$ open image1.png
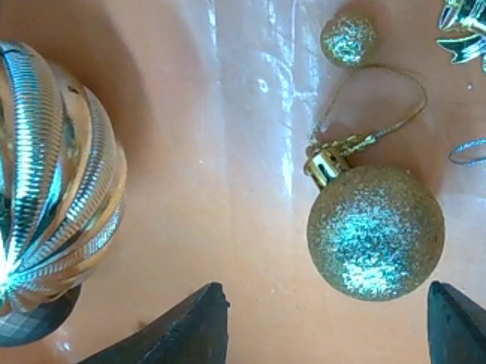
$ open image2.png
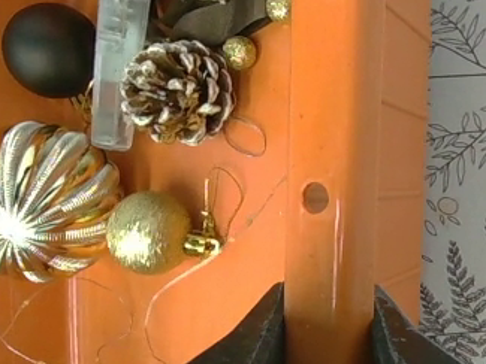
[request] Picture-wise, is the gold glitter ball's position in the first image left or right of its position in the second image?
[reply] right
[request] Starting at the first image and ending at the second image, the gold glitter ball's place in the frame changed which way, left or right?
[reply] left
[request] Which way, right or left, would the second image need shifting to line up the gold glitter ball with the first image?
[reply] right
